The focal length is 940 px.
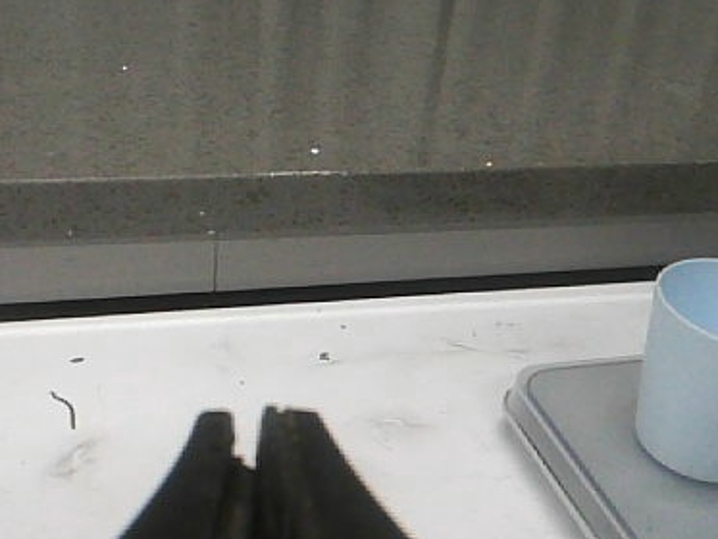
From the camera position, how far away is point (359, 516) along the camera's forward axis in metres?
0.092

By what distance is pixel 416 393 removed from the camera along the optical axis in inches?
21.51

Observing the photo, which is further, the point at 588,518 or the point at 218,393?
the point at 218,393

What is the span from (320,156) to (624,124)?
0.763 feet

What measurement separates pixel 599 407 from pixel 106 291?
11.62 inches

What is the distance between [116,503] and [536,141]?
36.3 cm

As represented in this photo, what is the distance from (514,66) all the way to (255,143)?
0.274 m

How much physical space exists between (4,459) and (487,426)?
25.6 cm

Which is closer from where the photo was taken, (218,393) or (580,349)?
(218,393)

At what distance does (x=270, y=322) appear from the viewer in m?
0.592

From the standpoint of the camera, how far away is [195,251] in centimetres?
57.8

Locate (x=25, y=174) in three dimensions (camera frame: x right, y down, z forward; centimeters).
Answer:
(-19.1, -5.5, 52.7)

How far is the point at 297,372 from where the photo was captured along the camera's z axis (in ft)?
1.805

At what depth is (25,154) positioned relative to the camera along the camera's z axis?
54.9cm

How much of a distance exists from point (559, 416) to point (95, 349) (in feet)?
0.866

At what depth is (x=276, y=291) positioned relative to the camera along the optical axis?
61.8cm

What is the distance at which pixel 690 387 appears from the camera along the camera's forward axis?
0.424 meters

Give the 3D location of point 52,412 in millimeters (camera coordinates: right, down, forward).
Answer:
(-164, 77, 495)

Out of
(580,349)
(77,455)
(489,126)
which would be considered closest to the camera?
(77,455)

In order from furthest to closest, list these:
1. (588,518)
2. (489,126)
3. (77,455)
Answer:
1. (489,126)
2. (77,455)
3. (588,518)

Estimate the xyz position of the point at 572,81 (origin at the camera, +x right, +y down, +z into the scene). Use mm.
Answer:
(165, -146, 756)

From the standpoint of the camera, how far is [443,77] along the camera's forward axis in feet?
2.424

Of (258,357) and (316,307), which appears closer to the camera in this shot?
(258,357)
